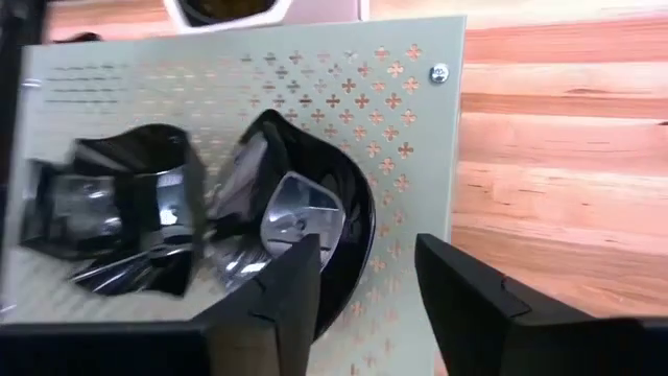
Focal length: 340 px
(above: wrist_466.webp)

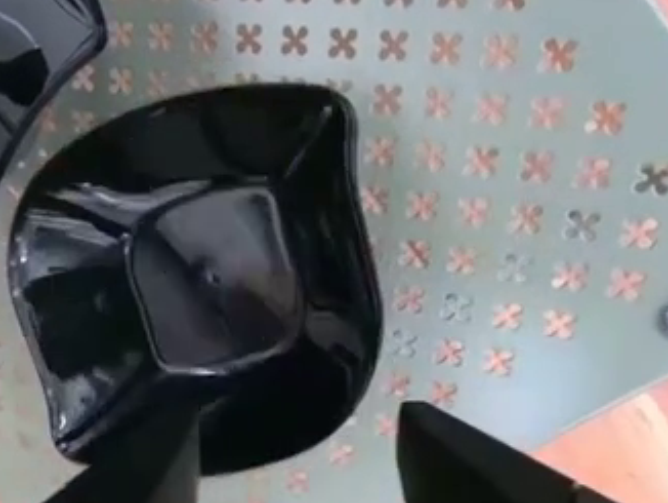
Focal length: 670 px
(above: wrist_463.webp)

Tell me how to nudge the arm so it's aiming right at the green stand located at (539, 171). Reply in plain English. Depth aside, aligning with the green stand located at (539, 171) needs a move of 5 cm right and 3 cm up.
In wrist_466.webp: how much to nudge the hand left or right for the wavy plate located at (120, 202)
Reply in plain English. The left-right offset of the wavy plate located at (120, 202) with respect to the end effector is 14 cm left.
